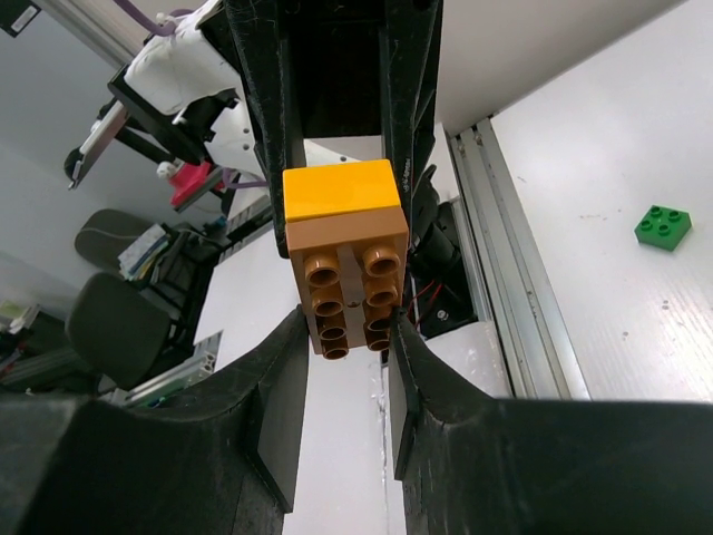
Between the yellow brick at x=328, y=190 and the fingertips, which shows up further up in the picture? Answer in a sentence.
The yellow brick at x=328, y=190 is further up in the picture.
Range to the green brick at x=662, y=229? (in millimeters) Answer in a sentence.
The estimated depth of the green brick at x=662, y=229 from the camera is 390 mm.
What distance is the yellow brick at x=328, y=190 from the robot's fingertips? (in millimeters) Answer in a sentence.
From the fingertips, the distance to the yellow brick at x=328, y=190 comes to 49 mm.
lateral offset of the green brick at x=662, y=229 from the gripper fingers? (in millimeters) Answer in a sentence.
Centering the tool tip on the green brick at x=662, y=229 calls for a sideways translation of 271 mm right.
